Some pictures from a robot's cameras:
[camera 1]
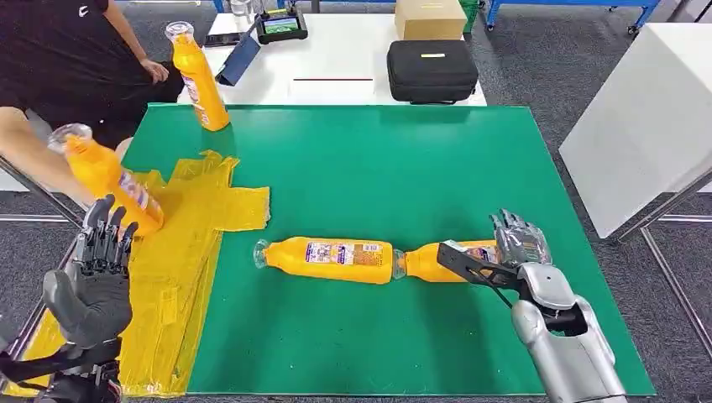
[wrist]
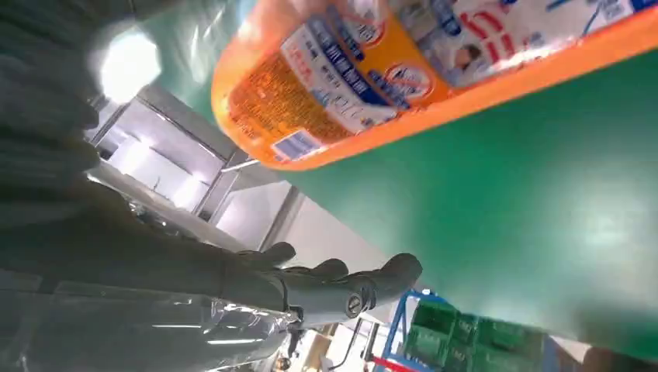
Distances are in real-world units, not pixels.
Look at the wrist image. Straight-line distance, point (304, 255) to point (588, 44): 1028 millimetres.
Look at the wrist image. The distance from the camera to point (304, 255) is 1068 millimetres.
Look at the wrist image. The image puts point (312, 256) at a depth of 1077 millimetres.
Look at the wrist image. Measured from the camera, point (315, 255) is 1081 millimetres away.
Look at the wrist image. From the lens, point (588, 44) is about 80 millimetres away.
